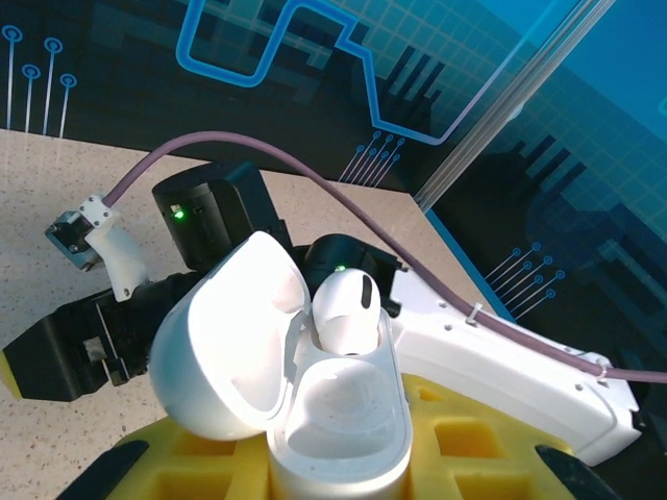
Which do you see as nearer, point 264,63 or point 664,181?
point 264,63

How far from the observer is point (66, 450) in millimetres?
322

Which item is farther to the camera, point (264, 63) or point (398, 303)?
point (264, 63)

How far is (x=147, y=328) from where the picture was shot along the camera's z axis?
284 millimetres

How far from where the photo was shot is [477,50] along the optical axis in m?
0.748

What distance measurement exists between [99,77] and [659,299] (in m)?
0.922

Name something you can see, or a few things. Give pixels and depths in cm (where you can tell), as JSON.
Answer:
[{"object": "white glossy plastic charging case", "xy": [339, 417], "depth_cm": 6.3}, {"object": "purple cable", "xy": [344, 198]}, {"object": "seated white plastic earbud", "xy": [349, 304], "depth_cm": 8.1}]

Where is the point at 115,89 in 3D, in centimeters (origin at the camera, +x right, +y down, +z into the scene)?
(-28.7, -21.1, 52.8)

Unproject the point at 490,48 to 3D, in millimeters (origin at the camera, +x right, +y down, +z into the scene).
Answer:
(295, -379, 757)

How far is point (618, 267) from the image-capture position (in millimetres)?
730

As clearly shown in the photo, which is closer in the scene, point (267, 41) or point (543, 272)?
point (267, 41)

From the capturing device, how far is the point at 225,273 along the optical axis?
7.0 cm

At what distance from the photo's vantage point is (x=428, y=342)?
0.261 m

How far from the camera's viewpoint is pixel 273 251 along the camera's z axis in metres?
0.090

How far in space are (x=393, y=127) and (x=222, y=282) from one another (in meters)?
0.798

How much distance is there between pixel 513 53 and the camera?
79.3 centimetres

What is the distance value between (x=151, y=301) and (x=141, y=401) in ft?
0.479

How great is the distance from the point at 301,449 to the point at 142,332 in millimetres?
264
